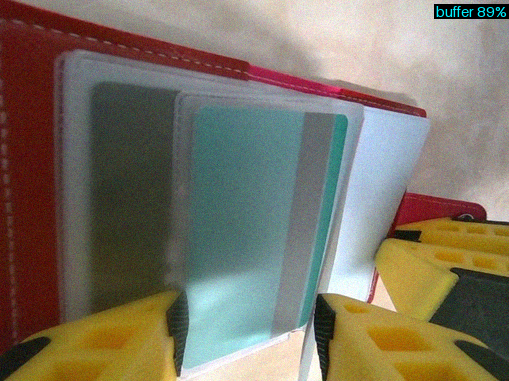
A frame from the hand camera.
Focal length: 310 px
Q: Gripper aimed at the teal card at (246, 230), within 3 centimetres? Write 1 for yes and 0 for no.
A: 1
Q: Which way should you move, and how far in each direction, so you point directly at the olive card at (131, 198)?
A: About 2.9 centimetres to the left and 3.8 centimetres up.
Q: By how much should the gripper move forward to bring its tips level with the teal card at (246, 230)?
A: Around 1.3 centimetres to go.
